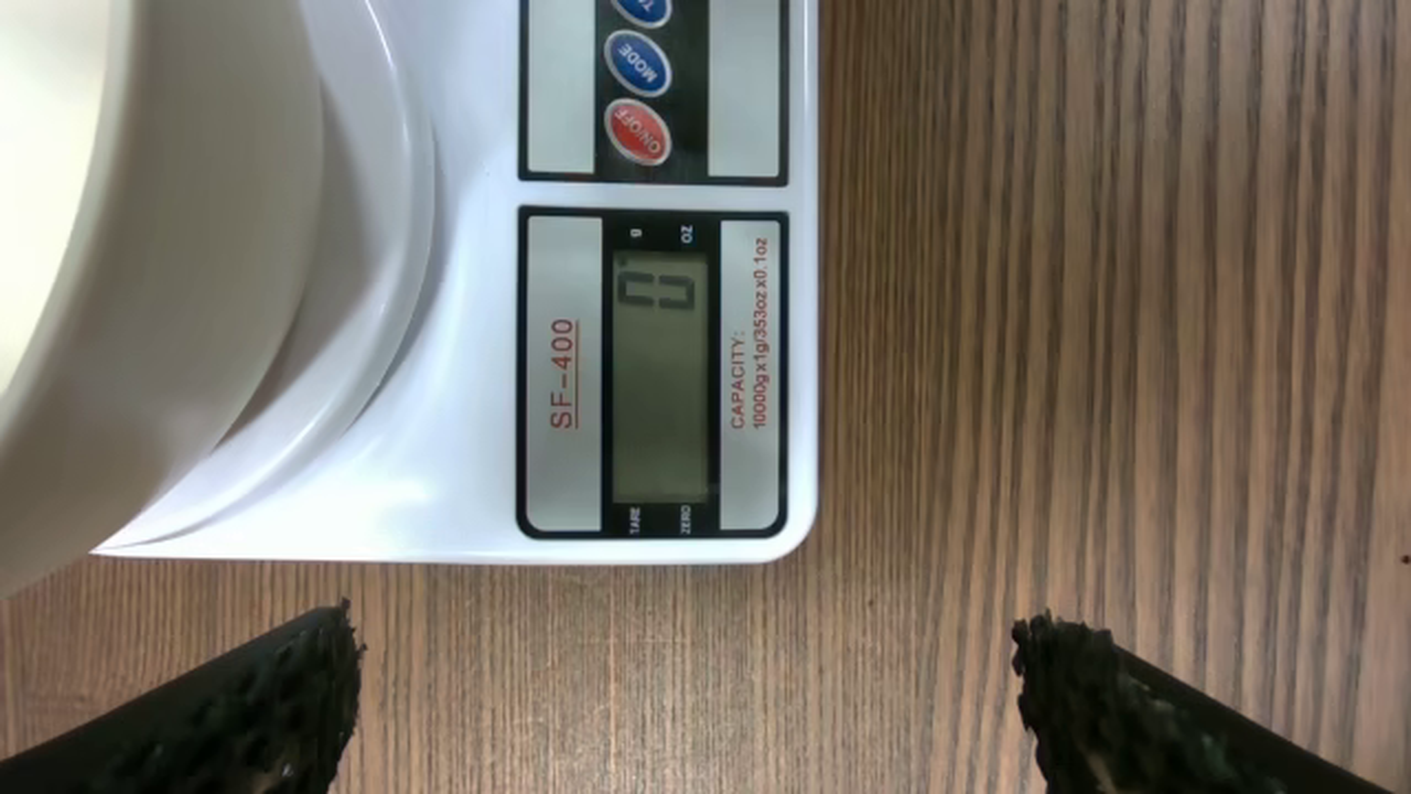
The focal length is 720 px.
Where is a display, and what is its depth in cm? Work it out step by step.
Location: (658, 279)
Edge pixels: (660, 252), (660, 501)
Span in the image = 501 − 252 = 249 px
Physical span ≈ 5.1 cm
Distance from the camera = focal length × physical span / span in the image = 720 × 5.1 / 249 = 14.7 cm
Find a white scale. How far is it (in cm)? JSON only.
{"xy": [536, 404], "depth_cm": 14.6}
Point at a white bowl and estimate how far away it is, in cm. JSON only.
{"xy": [159, 98], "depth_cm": 7.0}
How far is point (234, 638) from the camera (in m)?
0.171
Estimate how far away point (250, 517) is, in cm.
14.7
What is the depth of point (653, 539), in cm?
14.8
